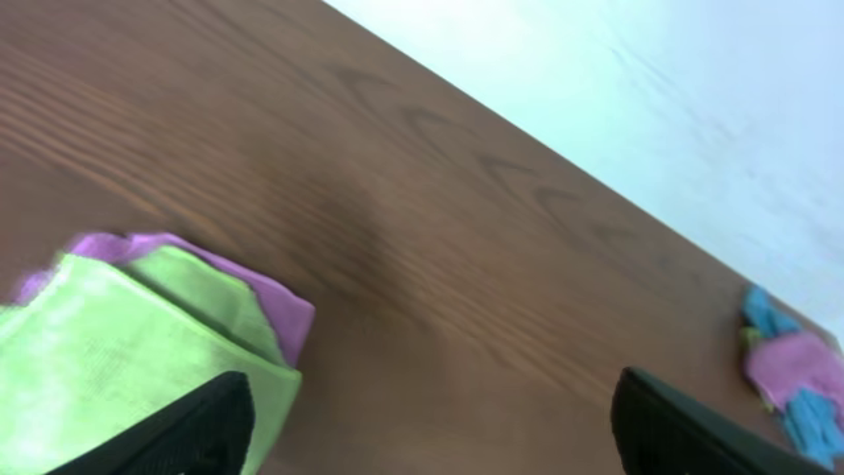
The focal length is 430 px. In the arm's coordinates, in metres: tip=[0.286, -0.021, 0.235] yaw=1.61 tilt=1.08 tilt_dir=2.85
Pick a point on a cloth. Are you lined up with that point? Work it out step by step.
Cloth: at (98, 367)
Spot straight below the gripper: (225, 452)
Offset right in the picture: about -0.079 m
Offset up in the picture: about 0.033 m
Picture right, in the arm's axes = (cos(yaw), sin(yaw)) = (cos(1.61), sin(1.61)) = (-0.039, 0.999)
Picture up, in the arm's axes = (-sin(yaw), cos(yaw)) = (-0.999, -0.039)
Move = offset right * picture right + offset up * picture up = -0.079 * (-0.039, 0.999) + 0.033 * (-0.999, -0.039) = (-0.030, -0.080) m
Target = tip + move = (0.286, -0.021) + (-0.030, -0.080) = (0.256, -0.101) m
Distance to move = sqrt((-0.030)^2 + (-0.080)^2) = 0.085 m
Lined up (within 0.02 m)? 0.085 >= 0.02, so no
